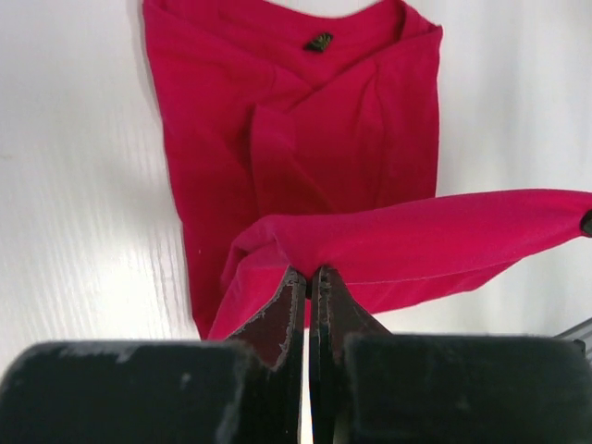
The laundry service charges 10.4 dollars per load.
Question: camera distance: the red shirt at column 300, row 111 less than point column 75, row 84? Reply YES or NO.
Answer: NO

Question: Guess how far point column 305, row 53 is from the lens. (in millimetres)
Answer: Approximately 293 millimeters

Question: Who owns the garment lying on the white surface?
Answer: The photo can't tell us who owns the garment.

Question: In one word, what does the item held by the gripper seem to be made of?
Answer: Fabric

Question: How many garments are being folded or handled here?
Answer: Just one

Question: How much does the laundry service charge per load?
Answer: The laundry service charges 10.4 dollars per load.

